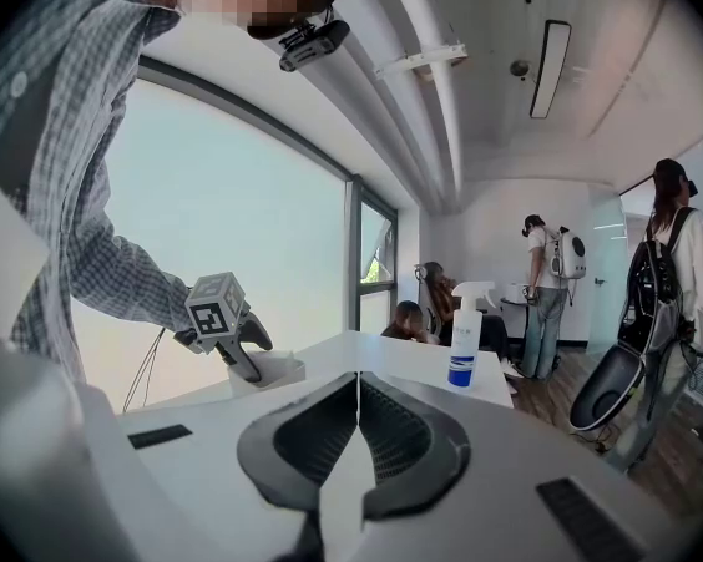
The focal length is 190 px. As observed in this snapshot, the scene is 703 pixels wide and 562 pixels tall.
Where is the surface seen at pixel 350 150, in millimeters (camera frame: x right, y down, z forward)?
(-11, -812, 1037)

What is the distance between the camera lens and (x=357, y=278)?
1396 millimetres

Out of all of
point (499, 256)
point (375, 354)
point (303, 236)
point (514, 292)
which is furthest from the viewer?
point (499, 256)

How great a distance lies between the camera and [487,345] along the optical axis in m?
1.40

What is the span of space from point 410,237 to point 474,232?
1.29 meters

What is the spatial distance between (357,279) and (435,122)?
1888 mm

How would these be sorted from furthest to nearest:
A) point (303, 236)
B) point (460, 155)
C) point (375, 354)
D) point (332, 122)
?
point (460, 155) → point (303, 236) → point (332, 122) → point (375, 354)

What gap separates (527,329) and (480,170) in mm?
2456

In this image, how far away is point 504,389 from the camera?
322mm

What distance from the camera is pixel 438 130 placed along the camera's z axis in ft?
5.43

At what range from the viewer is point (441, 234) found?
9.040ft

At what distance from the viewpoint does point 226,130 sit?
64.7 cm

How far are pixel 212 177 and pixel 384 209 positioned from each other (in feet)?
5.10

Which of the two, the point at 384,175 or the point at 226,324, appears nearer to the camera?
the point at 226,324

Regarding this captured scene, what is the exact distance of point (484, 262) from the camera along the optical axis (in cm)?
240.5

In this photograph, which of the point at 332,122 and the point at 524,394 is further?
the point at 524,394

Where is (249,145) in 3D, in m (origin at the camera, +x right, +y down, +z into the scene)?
(-0.508, -0.670, 0.759)

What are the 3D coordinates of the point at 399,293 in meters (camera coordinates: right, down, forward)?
(0.549, 0.143, 2.106)

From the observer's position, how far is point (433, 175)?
1629mm

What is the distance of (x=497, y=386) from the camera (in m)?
0.34

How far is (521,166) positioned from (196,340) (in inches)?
150.42

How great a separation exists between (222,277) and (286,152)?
1.00 m

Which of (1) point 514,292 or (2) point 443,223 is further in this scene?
(2) point 443,223
